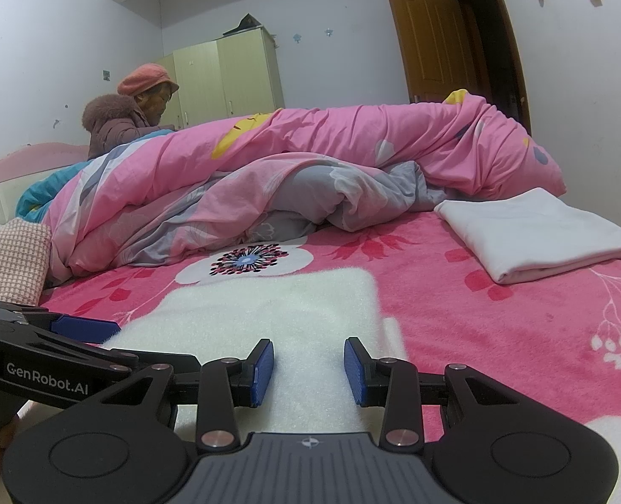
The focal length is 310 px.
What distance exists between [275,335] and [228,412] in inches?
3.78

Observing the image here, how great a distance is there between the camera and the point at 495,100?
2108 mm

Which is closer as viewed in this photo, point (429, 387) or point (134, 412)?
point (134, 412)

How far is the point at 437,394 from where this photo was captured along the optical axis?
83mm

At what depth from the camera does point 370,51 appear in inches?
87.48

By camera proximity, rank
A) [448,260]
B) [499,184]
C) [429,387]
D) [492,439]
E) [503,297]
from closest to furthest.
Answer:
[492,439] → [429,387] → [503,297] → [448,260] → [499,184]

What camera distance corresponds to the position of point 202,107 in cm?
211.7

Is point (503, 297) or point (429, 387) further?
point (503, 297)

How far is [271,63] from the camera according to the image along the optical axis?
2.15 meters

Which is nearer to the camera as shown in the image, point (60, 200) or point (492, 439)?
point (492, 439)

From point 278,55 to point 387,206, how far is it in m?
2.46

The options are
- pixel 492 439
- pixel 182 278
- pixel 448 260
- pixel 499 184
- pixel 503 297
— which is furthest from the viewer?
pixel 499 184

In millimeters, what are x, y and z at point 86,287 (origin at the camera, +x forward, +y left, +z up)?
(549, 475, -67)

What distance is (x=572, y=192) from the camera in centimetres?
120.6

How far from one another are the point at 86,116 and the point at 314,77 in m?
1.92

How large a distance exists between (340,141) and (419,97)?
1.78 meters

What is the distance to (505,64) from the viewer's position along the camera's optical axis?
5.574ft

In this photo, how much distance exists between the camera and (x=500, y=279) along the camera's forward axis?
0.992 feet

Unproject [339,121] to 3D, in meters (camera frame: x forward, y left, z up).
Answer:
(0.644, -0.062, 0.282)

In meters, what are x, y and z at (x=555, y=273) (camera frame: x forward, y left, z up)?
(0.291, -0.289, -0.020)

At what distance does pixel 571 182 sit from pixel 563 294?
151.3cm

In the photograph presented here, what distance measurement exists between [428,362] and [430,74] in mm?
2412

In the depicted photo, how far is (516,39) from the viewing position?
132.9 centimetres
